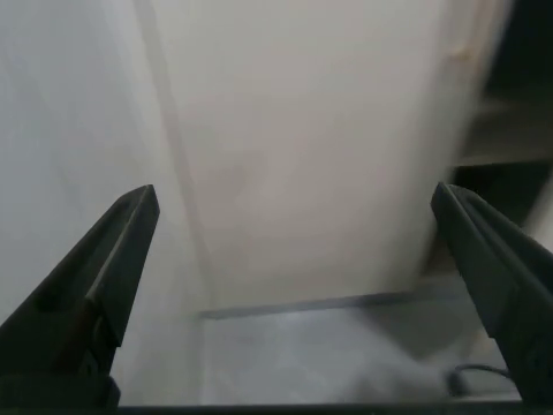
- farther target (the point at (430, 357), the point at (17, 34)): the point at (430, 357)
- closer to camera (the point at (350, 369) vs the point at (100, 38)): the point at (100, 38)
- camera-to-point at (195, 256) distance: 63.8 centimeters
- measured depth of the point at (219, 354): 78.4 centimeters
- distance camera to the point at (216, 352): 78.8 centimeters
